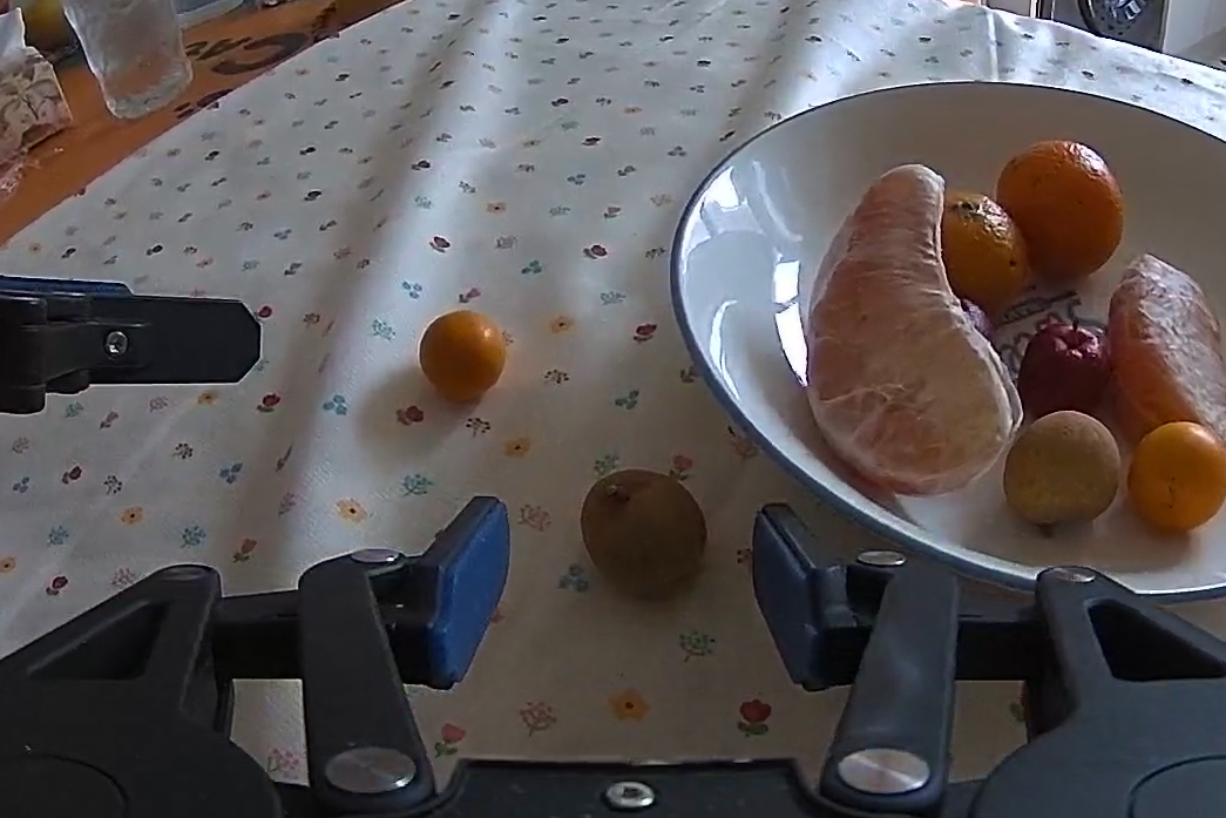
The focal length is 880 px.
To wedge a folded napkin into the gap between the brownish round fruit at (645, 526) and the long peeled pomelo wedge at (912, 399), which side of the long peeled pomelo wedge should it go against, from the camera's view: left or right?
Left.
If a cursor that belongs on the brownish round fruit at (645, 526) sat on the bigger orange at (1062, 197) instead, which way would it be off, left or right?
Right.
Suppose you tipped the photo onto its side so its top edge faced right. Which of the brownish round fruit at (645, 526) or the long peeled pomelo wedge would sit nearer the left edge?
The brownish round fruit.
